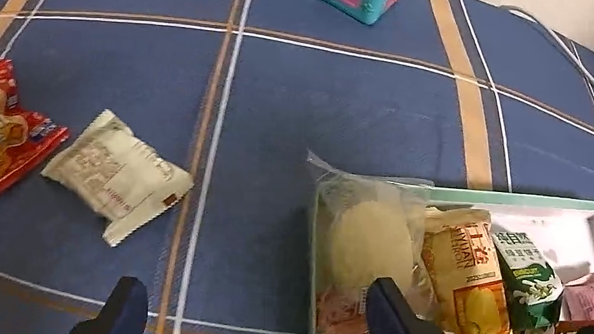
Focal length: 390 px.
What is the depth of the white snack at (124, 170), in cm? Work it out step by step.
Physical size: about 5.3 cm
Endpoints: (87, 206), (151, 146)
Size in the image = sqrt((151 - 87)^2 + (206 - 146)^2) = 88 px
Distance = focal length * physical size / size in the image = 390 * 5.3 / 88 = 23.5 cm
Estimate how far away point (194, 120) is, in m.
0.26
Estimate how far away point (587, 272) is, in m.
0.24
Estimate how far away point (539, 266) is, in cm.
19.7
